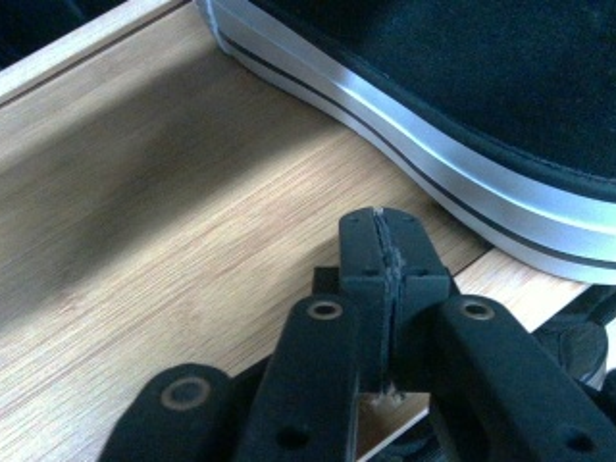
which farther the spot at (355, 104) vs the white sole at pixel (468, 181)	The spot at (355, 104)
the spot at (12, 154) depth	18.5 cm
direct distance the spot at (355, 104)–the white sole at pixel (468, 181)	4.5 cm
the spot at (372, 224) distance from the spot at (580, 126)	6.2 cm
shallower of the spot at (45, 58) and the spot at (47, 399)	The spot at (47, 399)
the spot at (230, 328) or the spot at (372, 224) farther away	The spot at (230, 328)
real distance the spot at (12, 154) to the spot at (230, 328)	13.7 cm
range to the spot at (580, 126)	10.3 cm
